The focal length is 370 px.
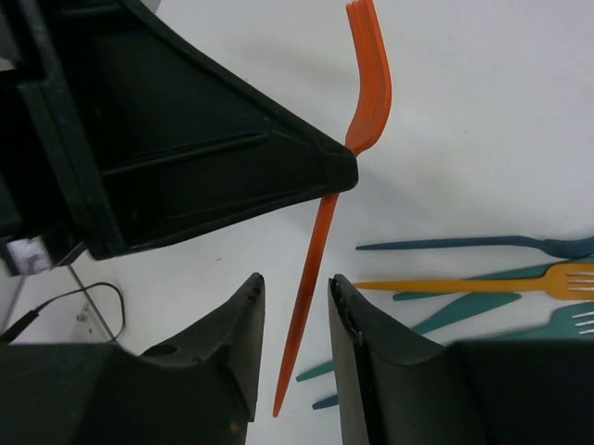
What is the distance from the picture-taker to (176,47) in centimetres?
9.6

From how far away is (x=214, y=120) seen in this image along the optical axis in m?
0.11

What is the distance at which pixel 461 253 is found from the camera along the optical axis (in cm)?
25.7

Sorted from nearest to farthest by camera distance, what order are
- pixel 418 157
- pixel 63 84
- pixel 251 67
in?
pixel 63 84 → pixel 418 157 → pixel 251 67

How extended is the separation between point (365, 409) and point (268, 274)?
0.28m

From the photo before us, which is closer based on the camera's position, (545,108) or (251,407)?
(251,407)

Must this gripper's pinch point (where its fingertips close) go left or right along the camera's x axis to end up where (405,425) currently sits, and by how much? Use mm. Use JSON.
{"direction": "right", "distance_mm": 18}

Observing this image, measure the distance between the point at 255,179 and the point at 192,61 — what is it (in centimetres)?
3.8

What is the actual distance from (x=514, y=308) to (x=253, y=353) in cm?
19.4

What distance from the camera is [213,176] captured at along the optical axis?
0.369 feet

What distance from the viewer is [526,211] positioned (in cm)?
23.9

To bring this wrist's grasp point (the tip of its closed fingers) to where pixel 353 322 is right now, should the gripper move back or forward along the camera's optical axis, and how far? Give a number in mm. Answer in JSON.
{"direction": "back", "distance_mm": 52}

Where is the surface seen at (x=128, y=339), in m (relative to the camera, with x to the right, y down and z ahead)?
(-0.224, 0.149, 0.468)

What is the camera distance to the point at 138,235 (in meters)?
0.10

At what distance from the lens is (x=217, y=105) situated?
107mm

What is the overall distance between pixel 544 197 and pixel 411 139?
4.00 inches

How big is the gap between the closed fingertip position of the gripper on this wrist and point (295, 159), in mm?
54

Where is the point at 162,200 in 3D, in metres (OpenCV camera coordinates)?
(-0.042, -0.007, 0.110)

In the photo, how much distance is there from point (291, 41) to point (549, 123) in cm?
25.1

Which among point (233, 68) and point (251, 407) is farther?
point (233, 68)

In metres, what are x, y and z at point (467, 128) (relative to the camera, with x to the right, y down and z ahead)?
(0.121, -0.071, 0.266)

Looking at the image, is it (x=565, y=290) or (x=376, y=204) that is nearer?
(x=565, y=290)

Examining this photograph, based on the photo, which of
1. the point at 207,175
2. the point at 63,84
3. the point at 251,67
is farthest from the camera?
the point at 251,67

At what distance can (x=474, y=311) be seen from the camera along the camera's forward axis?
0.25 meters

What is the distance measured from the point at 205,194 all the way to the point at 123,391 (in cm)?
8.0

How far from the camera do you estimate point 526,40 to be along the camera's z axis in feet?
0.82

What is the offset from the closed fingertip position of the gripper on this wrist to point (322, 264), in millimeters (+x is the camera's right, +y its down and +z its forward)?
(20, 11, 171)
